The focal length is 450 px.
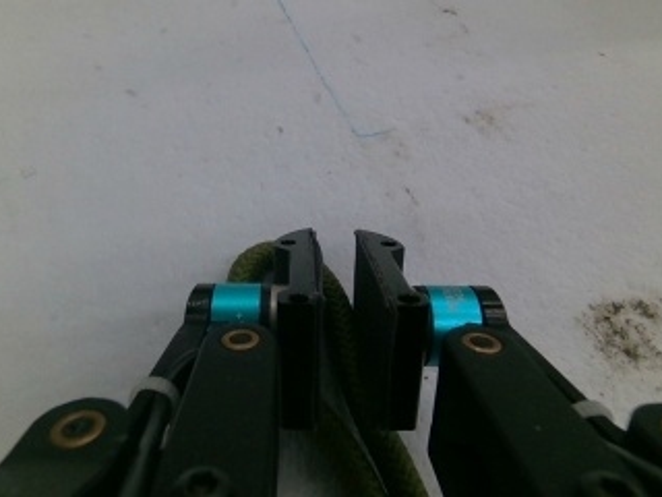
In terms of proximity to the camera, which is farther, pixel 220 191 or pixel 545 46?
pixel 545 46

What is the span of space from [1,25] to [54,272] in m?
0.102

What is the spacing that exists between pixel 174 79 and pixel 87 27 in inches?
1.63

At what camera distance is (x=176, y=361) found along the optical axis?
0.068 meters

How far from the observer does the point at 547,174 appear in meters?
0.143

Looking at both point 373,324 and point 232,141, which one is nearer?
point 373,324

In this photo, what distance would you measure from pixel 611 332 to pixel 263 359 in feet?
0.324

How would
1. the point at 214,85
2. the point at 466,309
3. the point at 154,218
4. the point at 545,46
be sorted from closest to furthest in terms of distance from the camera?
the point at 466,309
the point at 154,218
the point at 214,85
the point at 545,46

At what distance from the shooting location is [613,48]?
177 mm

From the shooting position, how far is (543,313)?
0.393 feet

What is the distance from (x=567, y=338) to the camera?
11.7 centimetres

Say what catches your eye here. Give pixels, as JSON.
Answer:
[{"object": "dark green cord", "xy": [253, 266]}]

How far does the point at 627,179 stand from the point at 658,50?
0.070 metres

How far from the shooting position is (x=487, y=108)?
0.153 metres

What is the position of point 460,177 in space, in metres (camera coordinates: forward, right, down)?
(0.138, 0.038, -0.021)

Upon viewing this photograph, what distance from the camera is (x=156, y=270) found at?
11.1 cm

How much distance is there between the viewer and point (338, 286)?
9.9 centimetres

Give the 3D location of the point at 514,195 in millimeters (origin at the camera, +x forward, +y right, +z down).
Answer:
(137, 53, -16)
